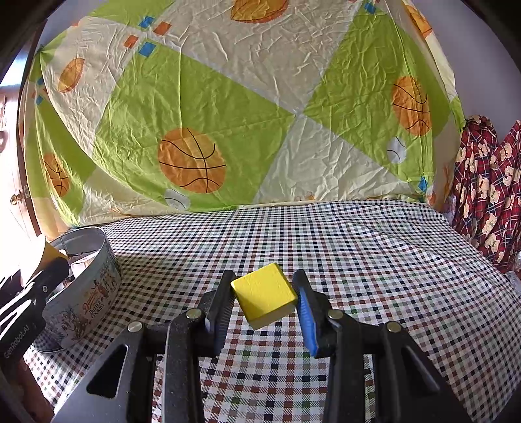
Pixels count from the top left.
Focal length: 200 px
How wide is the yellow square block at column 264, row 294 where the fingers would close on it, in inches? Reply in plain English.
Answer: Edge to edge, the yellow square block at column 264, row 294 spans 1.1 in.
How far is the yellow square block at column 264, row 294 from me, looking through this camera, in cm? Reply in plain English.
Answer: The camera is separated from the yellow square block at column 264, row 294 by 9.8 cm.
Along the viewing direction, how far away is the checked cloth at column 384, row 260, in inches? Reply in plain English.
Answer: In this image, the depth of the checked cloth at column 384, row 260 is roughly 10.0 in.
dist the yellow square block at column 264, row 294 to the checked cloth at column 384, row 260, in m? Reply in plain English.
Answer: The distance separating the yellow square block at column 264, row 294 and the checked cloth at column 384, row 260 is roughly 0.239 m.
